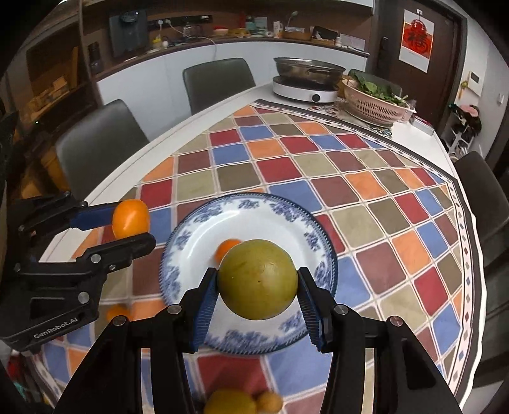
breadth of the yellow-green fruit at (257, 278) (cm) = 4.3
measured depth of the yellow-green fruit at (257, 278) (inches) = 3.6
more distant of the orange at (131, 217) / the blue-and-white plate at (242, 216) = blue-and-white plate
